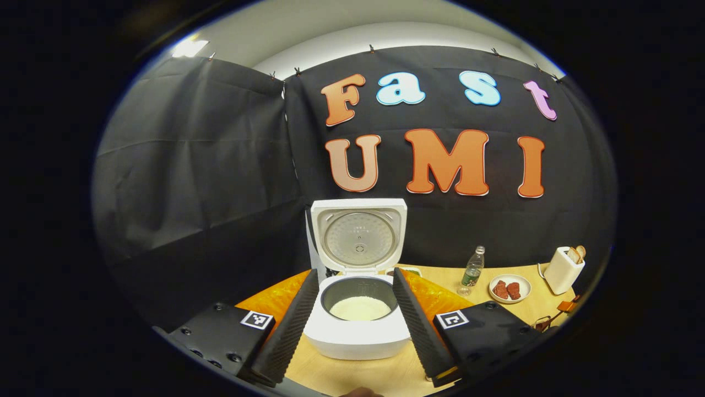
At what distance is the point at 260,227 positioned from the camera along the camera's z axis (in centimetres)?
79.8

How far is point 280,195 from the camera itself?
37.24 inches

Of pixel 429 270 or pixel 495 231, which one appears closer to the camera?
pixel 495 231

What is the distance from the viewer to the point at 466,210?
25.38 inches

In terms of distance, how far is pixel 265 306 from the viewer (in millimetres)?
80

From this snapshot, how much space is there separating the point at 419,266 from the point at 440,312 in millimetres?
808

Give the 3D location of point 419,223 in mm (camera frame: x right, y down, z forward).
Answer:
(320, 111, 784)

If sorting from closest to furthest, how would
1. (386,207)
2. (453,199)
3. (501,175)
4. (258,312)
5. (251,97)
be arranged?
(258,312) < (386,207) < (501,175) < (453,199) < (251,97)

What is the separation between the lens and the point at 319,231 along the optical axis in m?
0.469

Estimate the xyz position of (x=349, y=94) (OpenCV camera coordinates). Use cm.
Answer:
(-1.6, -69.4, 82.3)

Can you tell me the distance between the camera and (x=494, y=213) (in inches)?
22.02

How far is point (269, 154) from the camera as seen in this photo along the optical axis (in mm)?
903

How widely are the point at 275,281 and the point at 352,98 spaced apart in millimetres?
1274

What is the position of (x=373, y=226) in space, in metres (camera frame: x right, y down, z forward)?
(0.055, 0.073, 0.454)

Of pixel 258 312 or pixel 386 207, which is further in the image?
pixel 386 207

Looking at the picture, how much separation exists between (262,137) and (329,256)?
0.834 metres

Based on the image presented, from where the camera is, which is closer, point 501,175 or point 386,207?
point 386,207

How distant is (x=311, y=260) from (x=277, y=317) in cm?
130.1

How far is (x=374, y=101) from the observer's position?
2.489 ft

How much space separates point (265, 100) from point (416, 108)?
0.949m

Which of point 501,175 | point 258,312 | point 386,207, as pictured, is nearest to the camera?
point 258,312

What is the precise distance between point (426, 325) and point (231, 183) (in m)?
0.833

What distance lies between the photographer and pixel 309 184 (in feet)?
3.703
